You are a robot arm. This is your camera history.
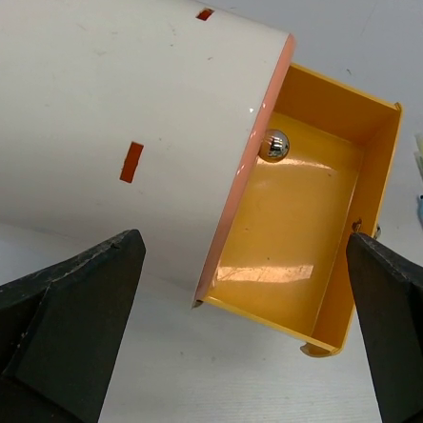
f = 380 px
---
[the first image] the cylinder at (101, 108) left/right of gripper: left
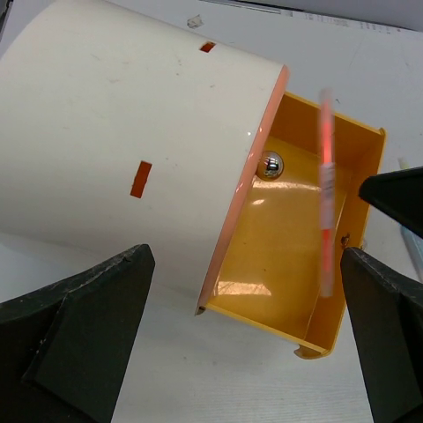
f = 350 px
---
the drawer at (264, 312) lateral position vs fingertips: 1 centimeter right
